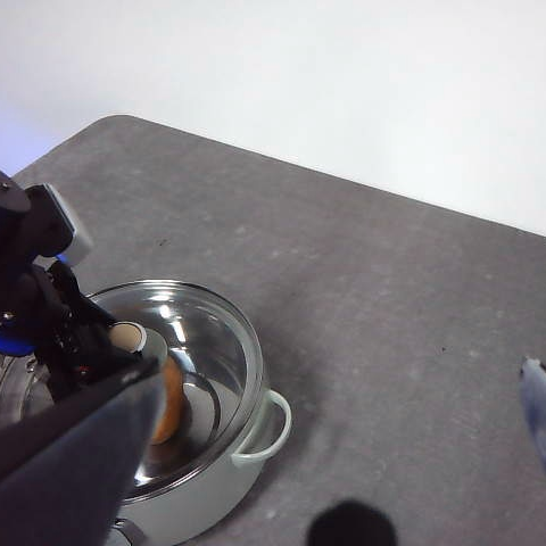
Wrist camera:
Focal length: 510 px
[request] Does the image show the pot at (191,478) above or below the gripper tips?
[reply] below
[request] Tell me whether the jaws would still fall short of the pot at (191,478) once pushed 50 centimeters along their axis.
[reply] nope
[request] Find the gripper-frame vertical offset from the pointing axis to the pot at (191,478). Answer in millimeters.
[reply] down 240 millimeters
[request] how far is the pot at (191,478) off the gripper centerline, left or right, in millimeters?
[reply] left 124 millimeters
